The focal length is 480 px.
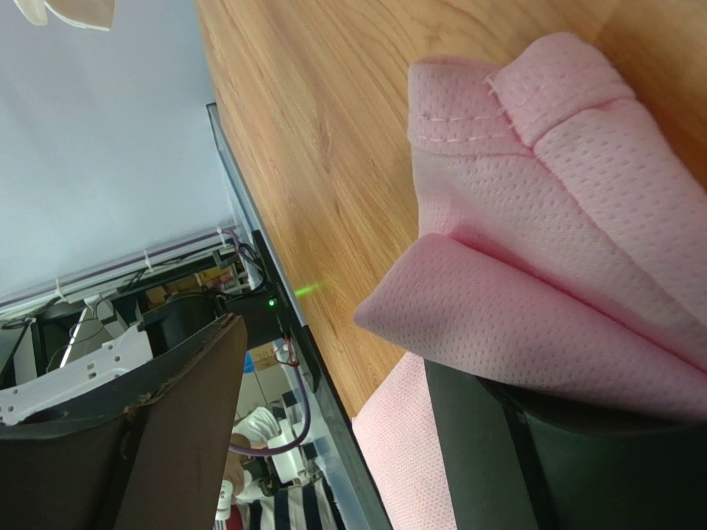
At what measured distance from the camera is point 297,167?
0.281m

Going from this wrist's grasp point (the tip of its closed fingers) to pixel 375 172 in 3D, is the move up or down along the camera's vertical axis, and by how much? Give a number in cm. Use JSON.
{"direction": "up", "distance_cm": 4.9}

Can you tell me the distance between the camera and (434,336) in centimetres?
9.5

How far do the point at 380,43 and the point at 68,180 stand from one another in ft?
2.214

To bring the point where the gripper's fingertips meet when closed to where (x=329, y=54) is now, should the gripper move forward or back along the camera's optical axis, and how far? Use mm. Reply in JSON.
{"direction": "forward", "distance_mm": 21}

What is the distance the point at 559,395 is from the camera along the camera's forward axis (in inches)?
3.12

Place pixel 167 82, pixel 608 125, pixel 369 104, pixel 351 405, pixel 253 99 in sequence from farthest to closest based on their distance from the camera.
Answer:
pixel 167 82
pixel 351 405
pixel 253 99
pixel 369 104
pixel 608 125

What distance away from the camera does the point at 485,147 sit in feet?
0.267

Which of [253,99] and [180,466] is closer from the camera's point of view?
[180,466]

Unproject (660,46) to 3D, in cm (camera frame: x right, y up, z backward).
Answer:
(4.0, 2.8, -6.3)

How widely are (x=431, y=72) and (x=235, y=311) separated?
1.540ft

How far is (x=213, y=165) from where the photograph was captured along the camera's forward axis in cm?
75.7

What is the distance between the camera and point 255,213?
1.837 ft

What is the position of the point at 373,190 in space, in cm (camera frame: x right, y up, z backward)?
(0.7, 2.8, -17.8)

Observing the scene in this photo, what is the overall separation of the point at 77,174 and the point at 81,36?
8.42 inches

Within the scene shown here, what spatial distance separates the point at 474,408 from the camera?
3.52 inches

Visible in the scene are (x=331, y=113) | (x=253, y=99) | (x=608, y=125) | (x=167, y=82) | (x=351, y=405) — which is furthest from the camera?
(x=167, y=82)

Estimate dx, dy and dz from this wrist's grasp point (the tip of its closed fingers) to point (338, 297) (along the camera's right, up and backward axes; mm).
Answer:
(-3, -3, -148)

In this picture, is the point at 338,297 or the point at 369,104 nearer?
the point at 369,104

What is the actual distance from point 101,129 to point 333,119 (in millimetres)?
552

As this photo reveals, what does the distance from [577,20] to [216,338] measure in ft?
0.316

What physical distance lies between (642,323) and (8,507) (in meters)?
0.087

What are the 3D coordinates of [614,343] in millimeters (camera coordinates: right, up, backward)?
(41, -12, -77)

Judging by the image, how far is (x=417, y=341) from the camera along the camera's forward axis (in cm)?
9.8

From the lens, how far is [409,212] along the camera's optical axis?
15.4 cm

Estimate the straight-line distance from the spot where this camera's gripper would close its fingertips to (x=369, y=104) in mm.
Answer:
70

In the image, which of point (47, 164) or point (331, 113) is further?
point (47, 164)
